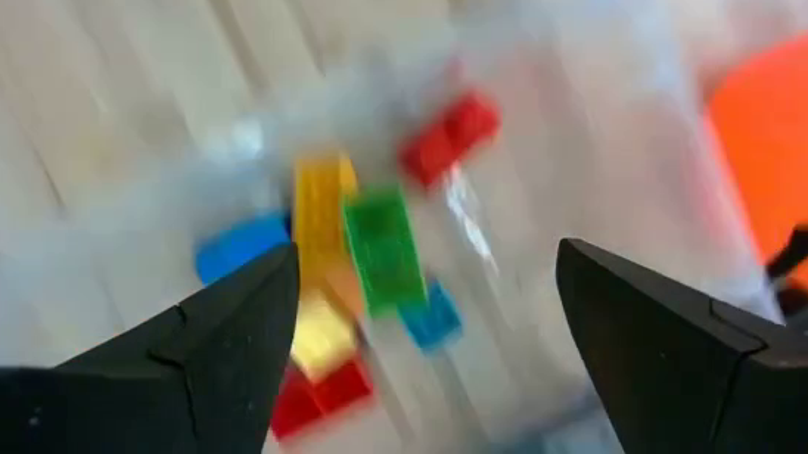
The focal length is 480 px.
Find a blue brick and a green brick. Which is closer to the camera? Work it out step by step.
Blue brick: at (260, 233), depth ≈ 27.0 cm
Green brick: at (375, 210), depth ≈ 24.5 cm
Comparison: 24.5 < 27.0
Answer: green brick
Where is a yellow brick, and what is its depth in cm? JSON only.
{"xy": [323, 342], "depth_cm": 27.1}
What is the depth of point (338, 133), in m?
0.299
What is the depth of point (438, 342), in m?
0.320
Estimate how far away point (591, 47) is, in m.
0.309
